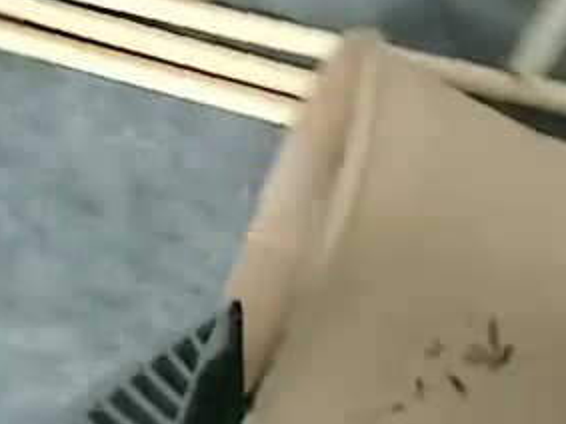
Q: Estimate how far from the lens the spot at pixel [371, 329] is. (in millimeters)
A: Approximately 116 mm.
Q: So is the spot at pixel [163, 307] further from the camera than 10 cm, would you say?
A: Yes
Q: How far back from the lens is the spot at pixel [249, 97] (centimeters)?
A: Its depth is about 18.0 cm.
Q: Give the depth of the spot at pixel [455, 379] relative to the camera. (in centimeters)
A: Roughly 12.0 cm from the viewpoint.
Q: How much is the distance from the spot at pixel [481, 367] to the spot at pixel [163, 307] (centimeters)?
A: Straight line: 8.0 cm.
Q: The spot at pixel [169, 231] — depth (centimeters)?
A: Estimated at 18.2 cm.
